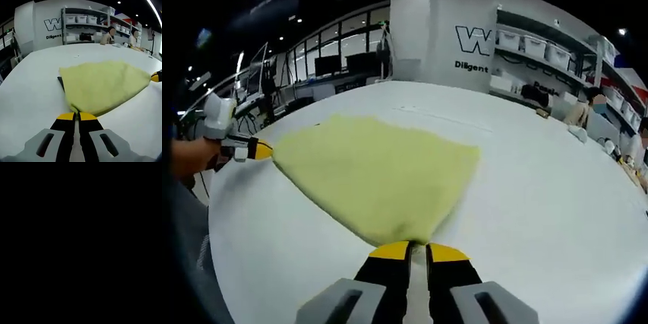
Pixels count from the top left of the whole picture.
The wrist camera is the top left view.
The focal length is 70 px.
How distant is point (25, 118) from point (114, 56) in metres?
0.551

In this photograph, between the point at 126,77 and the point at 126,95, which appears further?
the point at 126,77

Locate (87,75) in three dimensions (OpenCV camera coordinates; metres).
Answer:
(0.021, -0.018, 0.232)

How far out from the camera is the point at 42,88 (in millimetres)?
189

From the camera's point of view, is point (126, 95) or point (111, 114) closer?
point (111, 114)

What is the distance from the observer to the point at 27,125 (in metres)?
0.095

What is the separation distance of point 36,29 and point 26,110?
103.16 inches

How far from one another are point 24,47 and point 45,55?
176.7 centimetres

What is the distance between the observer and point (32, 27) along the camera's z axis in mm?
1293

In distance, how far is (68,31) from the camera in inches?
79.71

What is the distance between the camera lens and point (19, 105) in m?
0.132

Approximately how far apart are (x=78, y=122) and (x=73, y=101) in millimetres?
47

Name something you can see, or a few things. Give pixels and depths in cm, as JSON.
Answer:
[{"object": "template", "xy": [60, 81], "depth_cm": 21.0}, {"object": "white table", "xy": [29, 90], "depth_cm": 17.9}, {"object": "yellow garment", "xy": [103, 86], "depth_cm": 18.6}]

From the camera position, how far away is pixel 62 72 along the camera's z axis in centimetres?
25.5

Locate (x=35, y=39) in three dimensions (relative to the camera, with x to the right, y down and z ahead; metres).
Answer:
(-1.477, -1.347, 1.702)

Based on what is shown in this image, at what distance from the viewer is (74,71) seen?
0.836 ft

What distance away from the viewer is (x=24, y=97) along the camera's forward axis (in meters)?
0.155

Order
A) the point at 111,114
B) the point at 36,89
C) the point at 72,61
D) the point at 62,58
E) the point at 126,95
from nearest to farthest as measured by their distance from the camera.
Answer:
the point at 111,114 < the point at 126,95 < the point at 36,89 < the point at 72,61 < the point at 62,58
